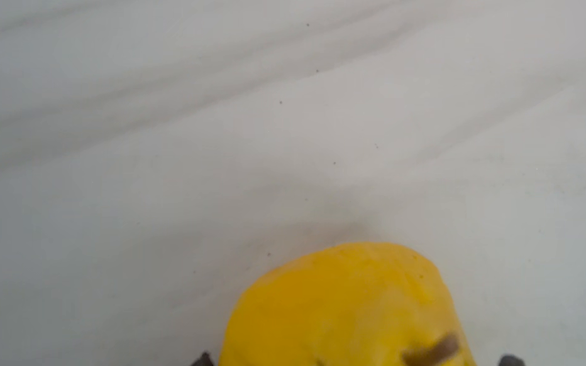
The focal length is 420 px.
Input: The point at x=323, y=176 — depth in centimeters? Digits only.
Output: 12.6
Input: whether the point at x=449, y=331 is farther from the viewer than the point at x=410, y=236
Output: No.
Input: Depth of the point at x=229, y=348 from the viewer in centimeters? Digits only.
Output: 8.7
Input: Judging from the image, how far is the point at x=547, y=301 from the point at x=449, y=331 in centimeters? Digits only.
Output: 5.9
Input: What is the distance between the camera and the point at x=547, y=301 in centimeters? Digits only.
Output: 11.8
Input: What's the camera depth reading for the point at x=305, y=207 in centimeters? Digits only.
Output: 12.3
